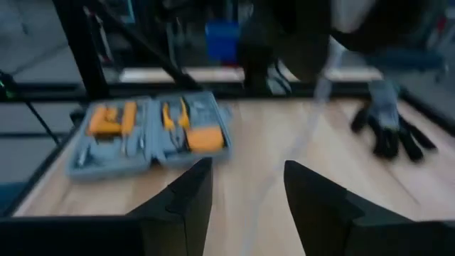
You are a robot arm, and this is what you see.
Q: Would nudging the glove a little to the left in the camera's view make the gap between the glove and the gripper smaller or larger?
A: Smaller
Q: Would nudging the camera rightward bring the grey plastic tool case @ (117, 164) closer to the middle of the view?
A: No
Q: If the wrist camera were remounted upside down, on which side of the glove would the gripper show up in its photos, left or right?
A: Right
